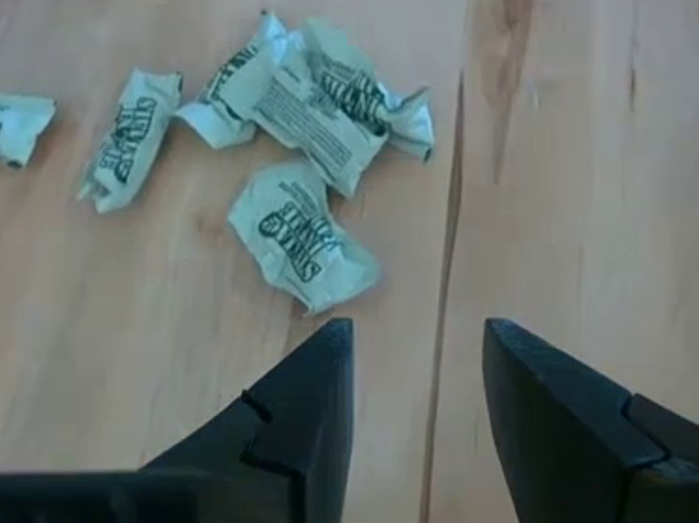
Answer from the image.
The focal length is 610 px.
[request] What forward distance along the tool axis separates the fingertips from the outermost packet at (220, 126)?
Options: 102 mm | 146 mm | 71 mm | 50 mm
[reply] 102 mm
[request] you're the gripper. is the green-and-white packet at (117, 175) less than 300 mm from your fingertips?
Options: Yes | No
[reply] Yes
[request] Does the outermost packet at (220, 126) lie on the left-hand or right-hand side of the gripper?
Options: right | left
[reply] left
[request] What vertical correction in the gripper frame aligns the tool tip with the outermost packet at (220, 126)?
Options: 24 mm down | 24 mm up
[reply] 24 mm up
